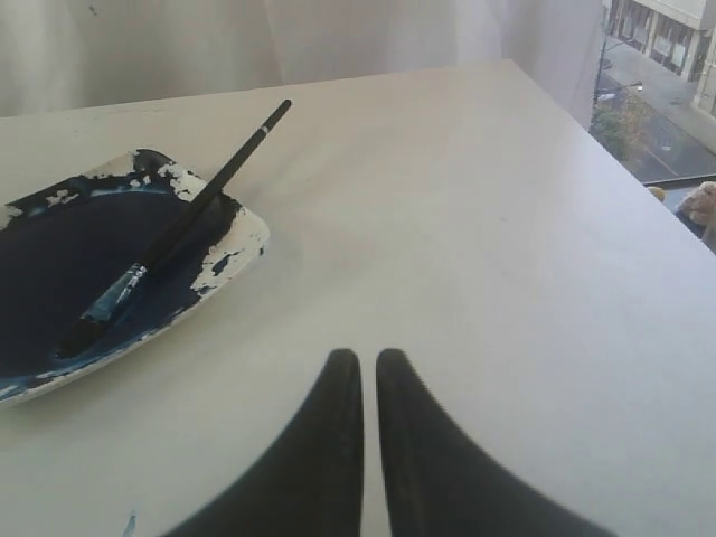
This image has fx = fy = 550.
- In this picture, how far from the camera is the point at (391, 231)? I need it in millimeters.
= 435
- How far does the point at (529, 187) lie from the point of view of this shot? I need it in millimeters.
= 472
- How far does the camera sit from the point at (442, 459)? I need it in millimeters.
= 75
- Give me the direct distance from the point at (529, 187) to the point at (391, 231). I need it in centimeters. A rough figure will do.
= 13
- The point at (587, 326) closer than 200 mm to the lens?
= Nope.
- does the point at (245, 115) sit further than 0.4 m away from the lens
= Yep.
